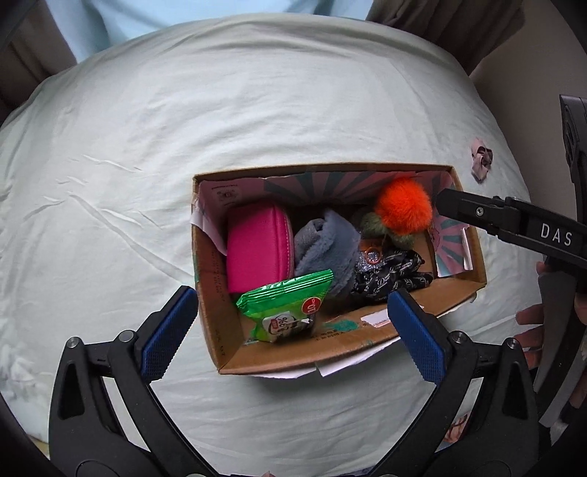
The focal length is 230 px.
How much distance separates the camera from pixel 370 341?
0.16 metres

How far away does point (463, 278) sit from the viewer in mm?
234

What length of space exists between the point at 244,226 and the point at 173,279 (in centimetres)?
11.4

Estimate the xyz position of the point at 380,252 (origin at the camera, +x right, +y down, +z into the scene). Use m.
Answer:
(0.105, 0.029, 0.256)

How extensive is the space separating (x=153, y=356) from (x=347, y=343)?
0.499 ft

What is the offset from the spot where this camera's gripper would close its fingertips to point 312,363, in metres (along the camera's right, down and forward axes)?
(0.016, 0.074, 0.028)

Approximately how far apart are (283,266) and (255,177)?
0.09 meters

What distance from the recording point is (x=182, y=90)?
1.079ft

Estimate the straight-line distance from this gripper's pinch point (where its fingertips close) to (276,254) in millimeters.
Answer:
87

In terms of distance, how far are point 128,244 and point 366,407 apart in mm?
386

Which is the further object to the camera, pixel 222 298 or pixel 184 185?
pixel 184 185

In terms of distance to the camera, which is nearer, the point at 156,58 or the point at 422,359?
the point at 422,359

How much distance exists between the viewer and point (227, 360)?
0.16m

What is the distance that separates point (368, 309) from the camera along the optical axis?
0.24 meters

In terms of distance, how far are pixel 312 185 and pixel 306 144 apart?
0.12m

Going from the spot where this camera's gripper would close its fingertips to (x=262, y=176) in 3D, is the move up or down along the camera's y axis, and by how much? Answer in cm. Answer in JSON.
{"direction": "up", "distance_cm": 8.3}

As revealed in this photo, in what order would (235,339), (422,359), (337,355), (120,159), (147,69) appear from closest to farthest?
(422,359) < (337,355) < (235,339) < (120,159) < (147,69)

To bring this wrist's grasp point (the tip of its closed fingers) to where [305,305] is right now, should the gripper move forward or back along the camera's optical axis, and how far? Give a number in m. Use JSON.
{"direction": "forward", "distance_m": 0.037}

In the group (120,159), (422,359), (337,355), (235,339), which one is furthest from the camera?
(120,159)

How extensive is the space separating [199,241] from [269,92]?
30.4 cm

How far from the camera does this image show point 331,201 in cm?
27.3

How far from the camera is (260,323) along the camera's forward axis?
166 mm

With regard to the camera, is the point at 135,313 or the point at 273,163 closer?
the point at 135,313

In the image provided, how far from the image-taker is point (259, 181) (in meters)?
0.21

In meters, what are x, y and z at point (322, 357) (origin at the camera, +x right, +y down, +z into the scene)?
(0.023, 0.100, 0.155)

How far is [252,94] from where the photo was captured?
1.116 ft

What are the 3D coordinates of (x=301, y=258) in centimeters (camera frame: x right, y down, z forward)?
(0.8, 3.0, 22.5)
